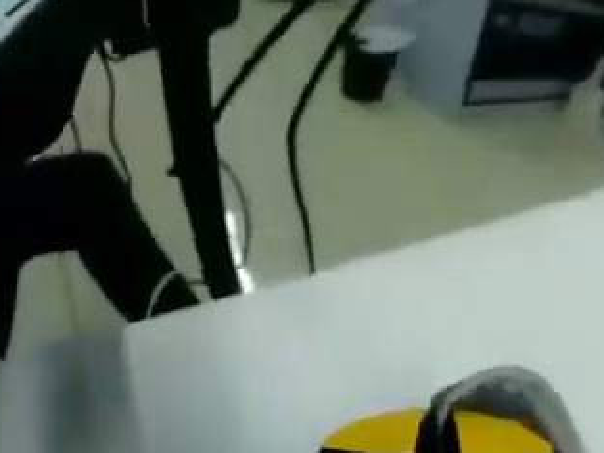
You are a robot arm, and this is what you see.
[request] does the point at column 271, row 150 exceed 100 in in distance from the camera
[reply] nope
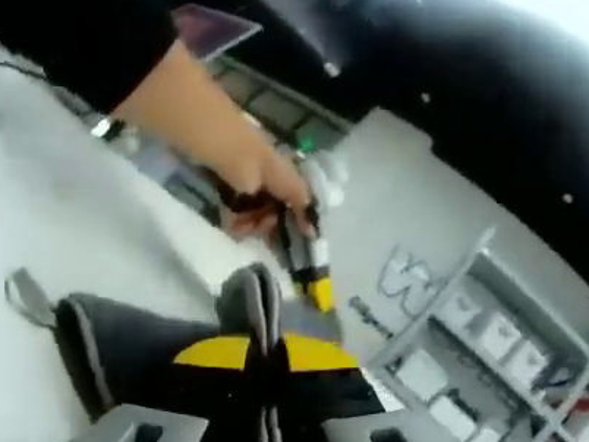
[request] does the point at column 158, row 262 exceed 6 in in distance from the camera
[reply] yep
